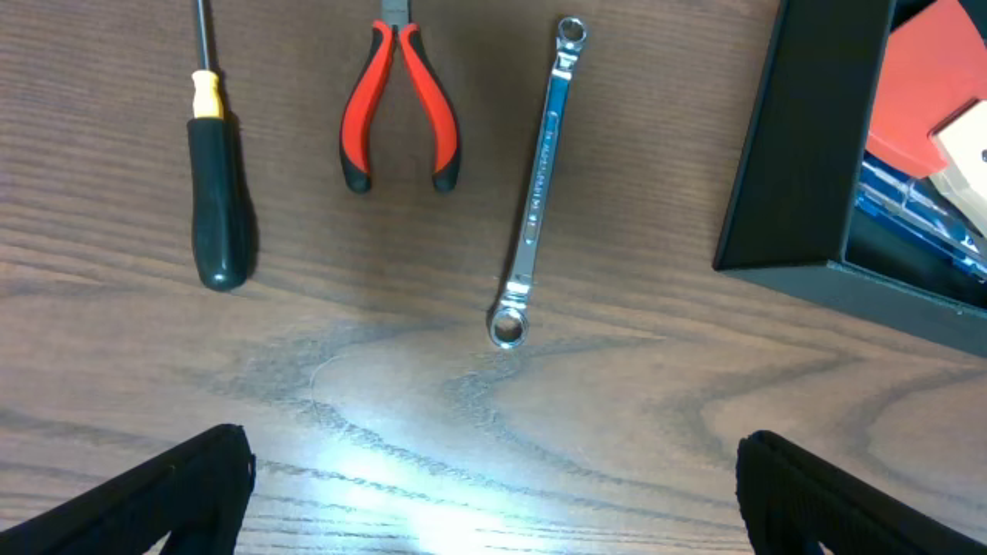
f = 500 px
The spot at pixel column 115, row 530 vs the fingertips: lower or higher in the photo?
Lower.
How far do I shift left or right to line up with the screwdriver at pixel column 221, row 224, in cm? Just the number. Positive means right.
-11.8
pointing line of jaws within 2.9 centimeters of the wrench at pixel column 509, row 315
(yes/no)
No.
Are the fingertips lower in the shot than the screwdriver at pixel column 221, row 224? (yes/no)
Yes.
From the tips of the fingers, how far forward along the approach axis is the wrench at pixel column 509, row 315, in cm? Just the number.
13.8
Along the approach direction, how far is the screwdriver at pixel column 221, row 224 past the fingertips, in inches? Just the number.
5.2
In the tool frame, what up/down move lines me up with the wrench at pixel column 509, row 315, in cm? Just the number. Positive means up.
-5.0
